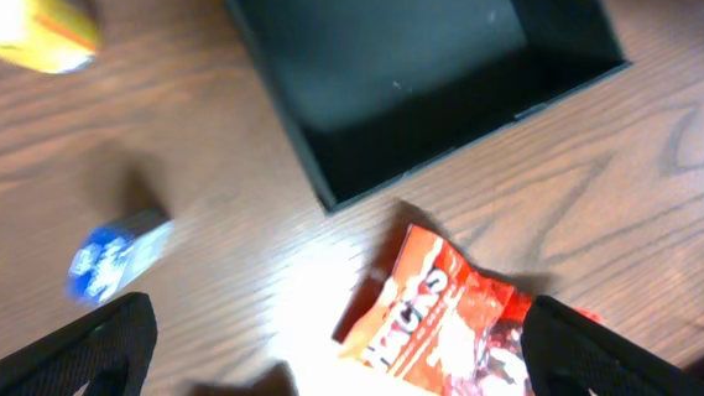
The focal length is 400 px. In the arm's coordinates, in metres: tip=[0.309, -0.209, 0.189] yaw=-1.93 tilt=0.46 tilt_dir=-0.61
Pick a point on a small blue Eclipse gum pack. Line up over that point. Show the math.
Small blue Eclipse gum pack: pixel (123, 248)
Spot straight below the gripper: (299, 217)
Gap right in the picture ≈ -0.094 m
Gap up in the picture ≈ -0.008 m
Picture right, in the arm's axes = (cos(yaw), sin(yaw)) = (cos(-1.93), sin(-1.93)) = (-0.352, -0.936)
Picture up, in the arm's axes = (-sin(yaw), cos(yaw)) = (0.936, -0.352)
Move = gap right × picture right + gap up × picture up = -0.094 × (-0.352, -0.936) + (-0.008) × (0.936, -0.352) = (0.026, 0.091) m
Goal = tip + move = (0.309, -0.209) + (0.026, 0.091) = (0.335, -0.118) m
Distance to move = √(0.026² + 0.091²) = 0.095 m
Lined up before the move (within 0.02 m)? 0.095 ≥ 0.02, so no
